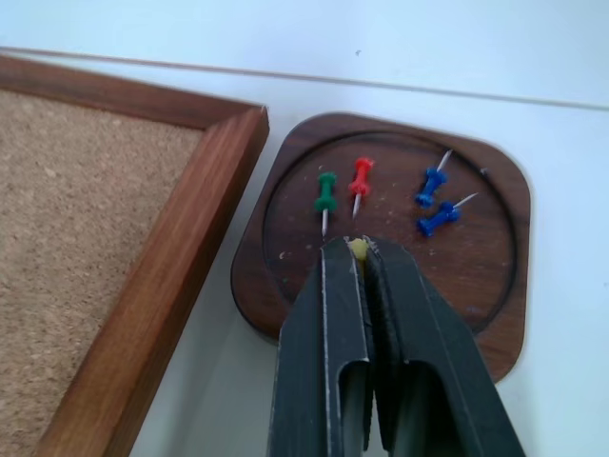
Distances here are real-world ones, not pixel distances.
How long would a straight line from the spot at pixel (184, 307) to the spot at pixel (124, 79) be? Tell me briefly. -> ~4.9 in
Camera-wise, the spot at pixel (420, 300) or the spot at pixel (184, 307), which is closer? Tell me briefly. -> The spot at pixel (420, 300) is the nearer one.
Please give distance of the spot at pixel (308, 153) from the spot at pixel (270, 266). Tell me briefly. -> 2.2 in or so.
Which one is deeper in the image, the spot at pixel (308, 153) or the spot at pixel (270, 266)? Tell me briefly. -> Farther: the spot at pixel (308, 153)
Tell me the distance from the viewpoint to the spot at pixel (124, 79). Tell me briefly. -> Depth: 7.3 in.
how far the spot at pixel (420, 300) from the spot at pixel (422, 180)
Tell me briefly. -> I'd say 4.3 in.
